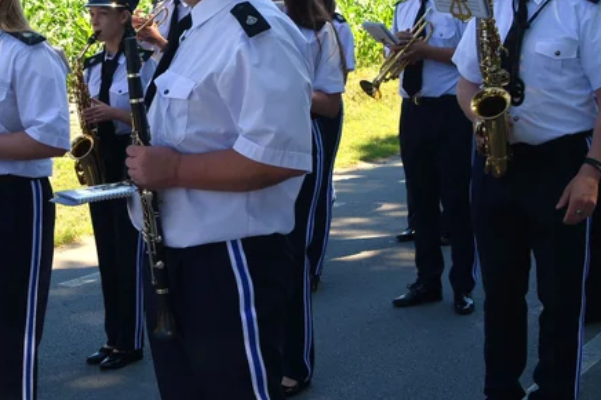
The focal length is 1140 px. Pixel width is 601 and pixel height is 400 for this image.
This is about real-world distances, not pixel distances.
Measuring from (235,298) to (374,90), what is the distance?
424cm

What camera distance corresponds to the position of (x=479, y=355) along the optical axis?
20.9 feet

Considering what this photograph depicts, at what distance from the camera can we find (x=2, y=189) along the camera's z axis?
13.6 ft

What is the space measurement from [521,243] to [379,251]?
3.84 meters

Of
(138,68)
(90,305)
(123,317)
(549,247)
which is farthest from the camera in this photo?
(90,305)

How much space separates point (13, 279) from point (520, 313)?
2.26 metres

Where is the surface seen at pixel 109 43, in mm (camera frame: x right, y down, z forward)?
(-1077, -883, 6351)

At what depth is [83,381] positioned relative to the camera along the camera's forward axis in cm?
592

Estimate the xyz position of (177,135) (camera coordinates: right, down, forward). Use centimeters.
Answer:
(-36, -19, 332)

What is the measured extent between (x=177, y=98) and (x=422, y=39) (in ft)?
14.0

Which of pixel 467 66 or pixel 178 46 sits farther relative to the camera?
pixel 467 66

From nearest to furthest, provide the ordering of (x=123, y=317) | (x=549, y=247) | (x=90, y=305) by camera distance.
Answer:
(x=549, y=247)
(x=123, y=317)
(x=90, y=305)

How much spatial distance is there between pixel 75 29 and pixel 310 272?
1555cm

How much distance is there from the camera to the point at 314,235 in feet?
21.6

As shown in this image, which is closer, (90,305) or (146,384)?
(146,384)

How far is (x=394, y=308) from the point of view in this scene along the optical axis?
24.0 feet

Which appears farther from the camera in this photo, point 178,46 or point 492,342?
point 492,342

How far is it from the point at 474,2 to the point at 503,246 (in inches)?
42.3

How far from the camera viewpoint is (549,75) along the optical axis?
16.2 feet

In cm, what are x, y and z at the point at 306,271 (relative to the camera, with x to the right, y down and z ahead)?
(3, 35, 578)

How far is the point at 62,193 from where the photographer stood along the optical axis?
3208 mm

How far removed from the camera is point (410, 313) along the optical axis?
7.18 m

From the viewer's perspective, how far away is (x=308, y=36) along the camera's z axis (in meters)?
6.00
